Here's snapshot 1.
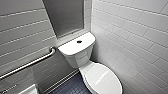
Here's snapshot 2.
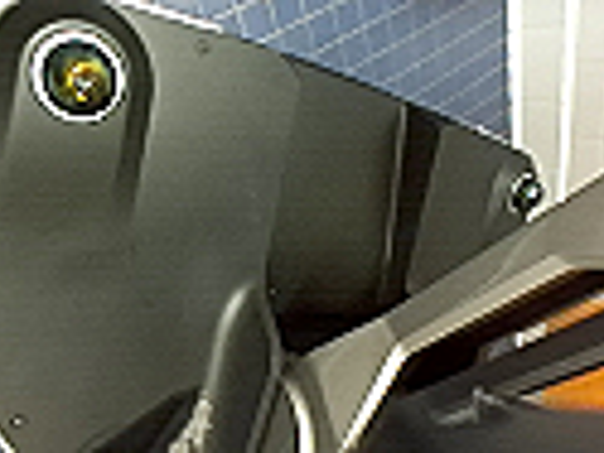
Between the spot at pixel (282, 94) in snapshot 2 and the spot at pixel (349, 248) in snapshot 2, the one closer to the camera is the spot at pixel (282, 94) in snapshot 2.
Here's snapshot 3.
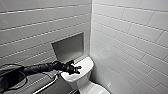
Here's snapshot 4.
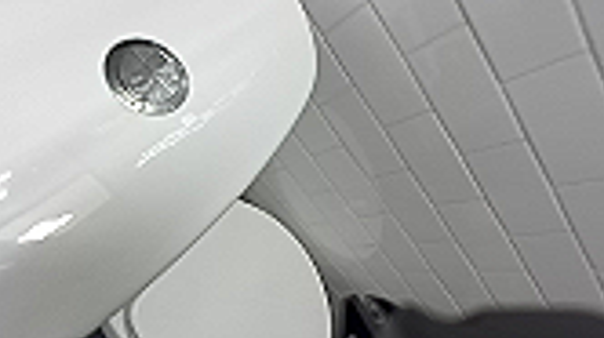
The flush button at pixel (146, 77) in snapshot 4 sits 23.1 centimetres from the camera.
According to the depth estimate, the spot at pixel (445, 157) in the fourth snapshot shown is 44.9 centimetres from the camera.
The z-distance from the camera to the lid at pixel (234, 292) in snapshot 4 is 62.1 centimetres.
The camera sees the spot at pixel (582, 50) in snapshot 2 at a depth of 87.8 centimetres.
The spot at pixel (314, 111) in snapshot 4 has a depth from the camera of 51.0 centimetres.
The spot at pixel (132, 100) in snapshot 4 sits 22.1 centimetres from the camera.
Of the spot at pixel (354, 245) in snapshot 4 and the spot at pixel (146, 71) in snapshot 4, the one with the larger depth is the spot at pixel (354, 245) in snapshot 4.
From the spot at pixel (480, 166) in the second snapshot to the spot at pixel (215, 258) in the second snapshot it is 35.0 centimetres.
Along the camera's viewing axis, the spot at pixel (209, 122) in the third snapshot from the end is 31.9 centimetres out.
